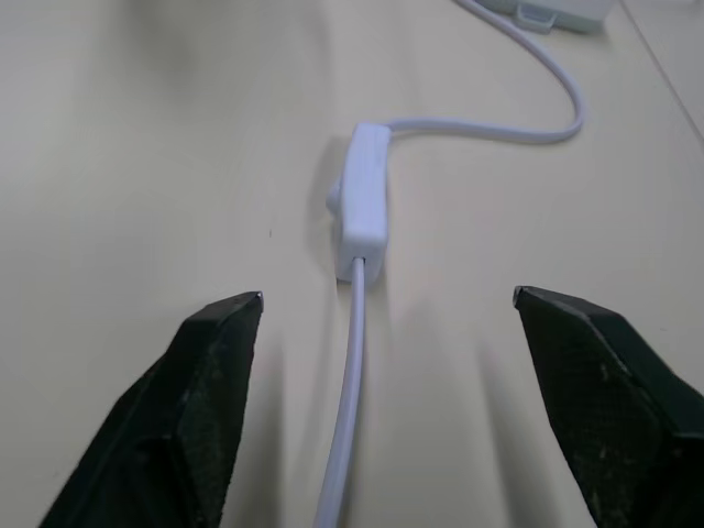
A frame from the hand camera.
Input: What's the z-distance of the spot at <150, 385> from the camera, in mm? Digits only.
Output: 64
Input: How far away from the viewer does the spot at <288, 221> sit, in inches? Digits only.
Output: 6.3
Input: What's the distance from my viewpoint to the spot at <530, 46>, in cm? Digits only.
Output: 25.0
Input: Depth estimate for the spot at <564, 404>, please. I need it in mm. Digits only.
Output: 80
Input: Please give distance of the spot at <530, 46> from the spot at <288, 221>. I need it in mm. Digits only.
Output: 192
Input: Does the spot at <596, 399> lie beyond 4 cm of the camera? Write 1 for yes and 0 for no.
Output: 1
